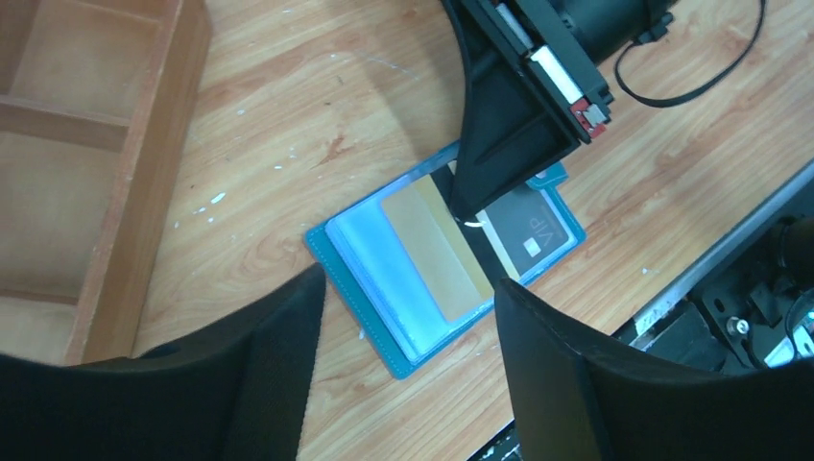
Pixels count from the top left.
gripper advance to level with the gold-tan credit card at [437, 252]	0.07 meters.
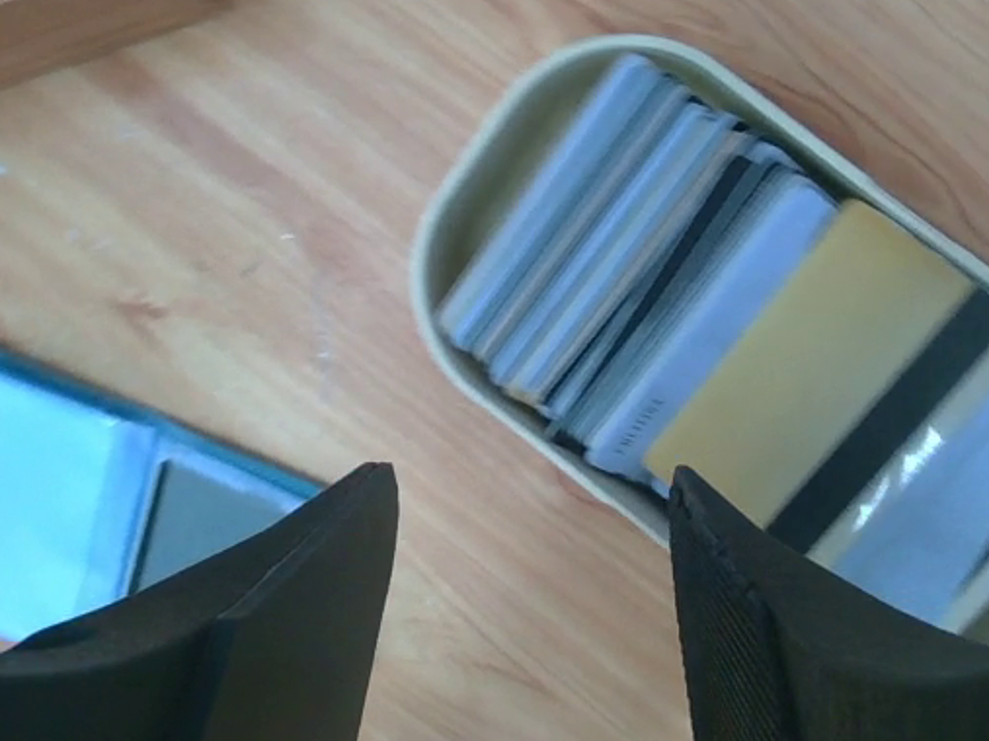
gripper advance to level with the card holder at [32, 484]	0.08 meters.
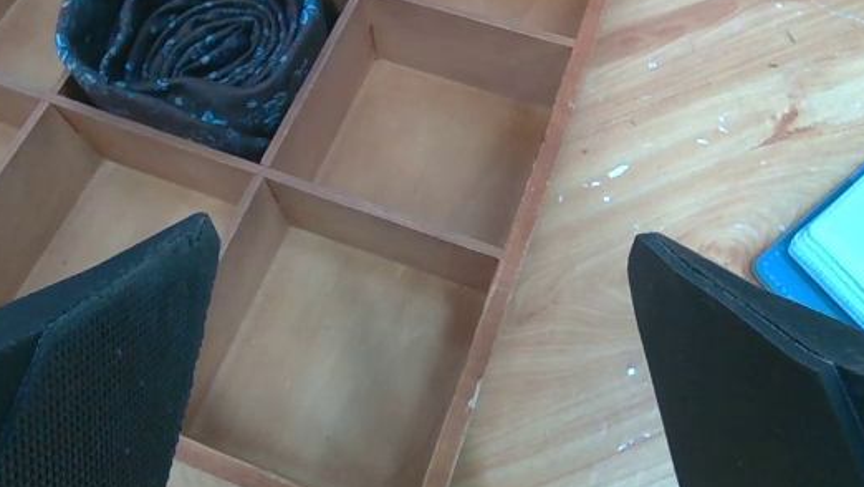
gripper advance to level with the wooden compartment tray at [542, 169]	0.07 meters.
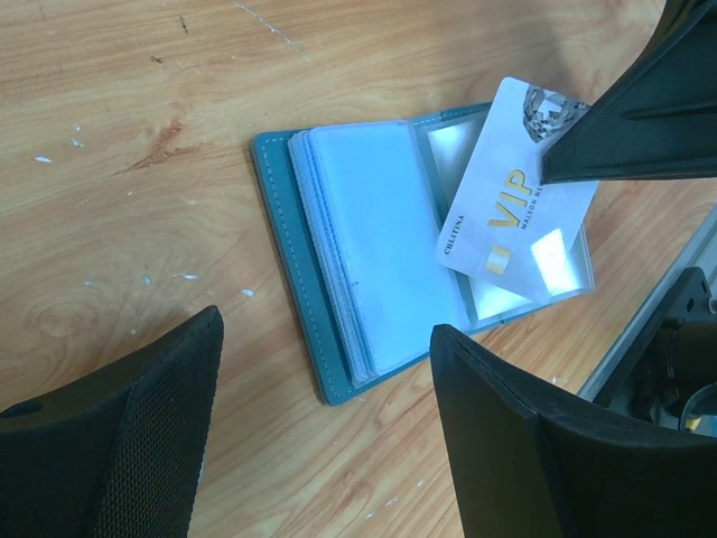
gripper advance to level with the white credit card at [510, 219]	0.07 meters.
